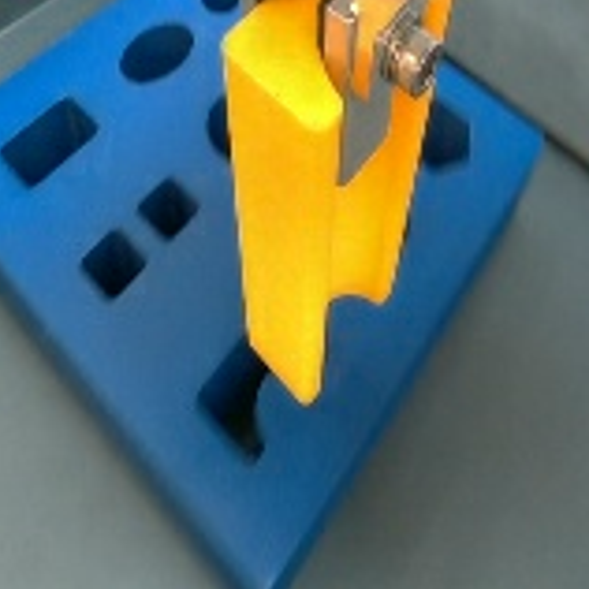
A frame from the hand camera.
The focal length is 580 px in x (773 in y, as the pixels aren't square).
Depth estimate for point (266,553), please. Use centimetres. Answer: 20.7 centimetres
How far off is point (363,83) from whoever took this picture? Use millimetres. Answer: 115 millimetres
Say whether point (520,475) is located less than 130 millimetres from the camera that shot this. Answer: No
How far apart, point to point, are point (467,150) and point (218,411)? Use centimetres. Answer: 16.2 centimetres
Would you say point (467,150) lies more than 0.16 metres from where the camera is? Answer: Yes
